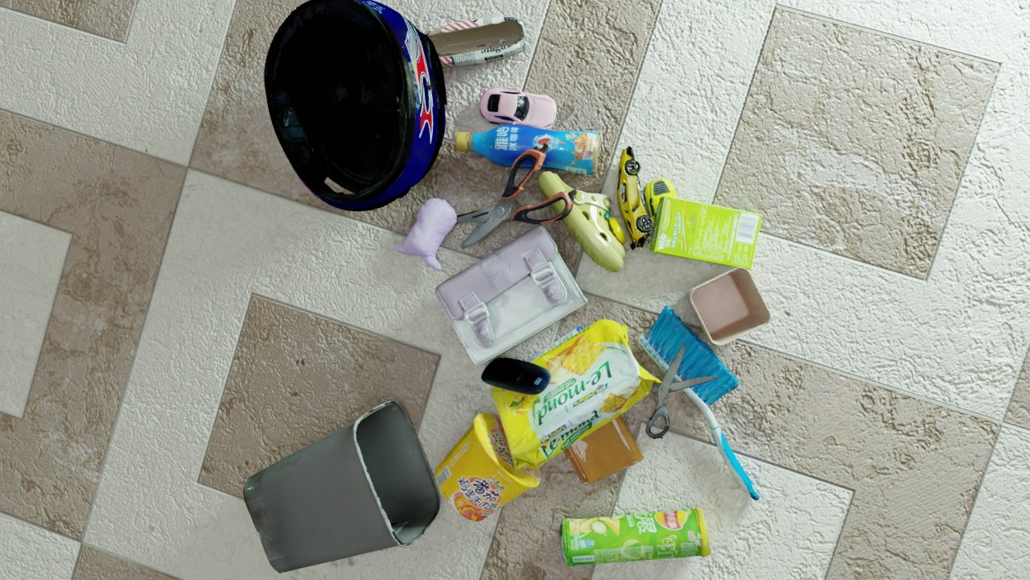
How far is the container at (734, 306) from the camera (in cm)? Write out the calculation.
Edge pixels: (699, 322), (758, 292)
True span across the view ≈ 9.8 cm
Span in pixels = √((758 - 699)² + (322 - 292)²) = 66 px
Focal length ≈ 740 px
Depth = focal length × true span / span in pixels = 740 × 9.8 / 66 = 109.9 cm
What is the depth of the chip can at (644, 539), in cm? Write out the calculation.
Edge pixels: (560, 541), (707, 531)
True span across the view ≈ 22.3 cm
Span in pixels = √((707 - 560)² + (541 - 531)²) = 147 px
Depth = focal length × true span / span in pixels = 740 × 22.3 / 147 = 112.3 cm
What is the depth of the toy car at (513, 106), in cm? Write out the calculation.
Edge pixels: (479, 103), (556, 114)
True span across the view ≈ 12.2 cm
Span in pixels = √((556 - 479)² + (114 - 103)²) = 78 px
Depth = focal length × true span / span in pixels = 740 × 12.2 / 78 = 115.7 cm
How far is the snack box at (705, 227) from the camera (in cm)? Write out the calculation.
Edge pixels: (655, 223), (756, 242)
True span across the view ≈ 15.3 cm
Span in pixels = √((756 - 655)² + (242 - 223)²) = 103 px
Depth = focal length × true span / span in pixels = 740 × 15.3 / 103 = 109.9 cm
